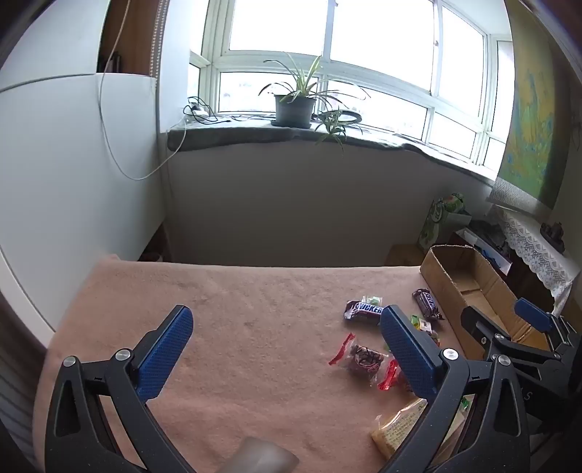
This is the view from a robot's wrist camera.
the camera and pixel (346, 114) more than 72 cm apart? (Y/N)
Y
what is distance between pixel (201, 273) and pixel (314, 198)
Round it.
Estimated: 53 cm.
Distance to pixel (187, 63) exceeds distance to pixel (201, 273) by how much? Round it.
Looks like 29 cm.
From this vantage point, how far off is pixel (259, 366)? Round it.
Roughly 25 cm.
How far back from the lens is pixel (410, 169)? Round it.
75 cm from the camera.
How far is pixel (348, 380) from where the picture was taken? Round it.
Roughly 23 cm.
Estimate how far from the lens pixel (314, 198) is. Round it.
I'd say 79 cm.
